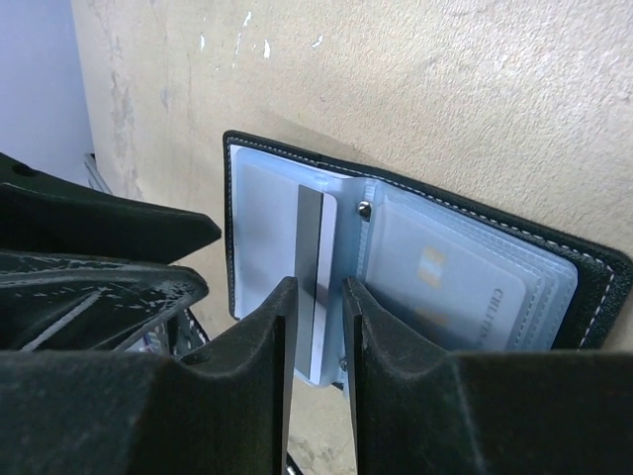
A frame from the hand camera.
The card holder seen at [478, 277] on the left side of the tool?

No

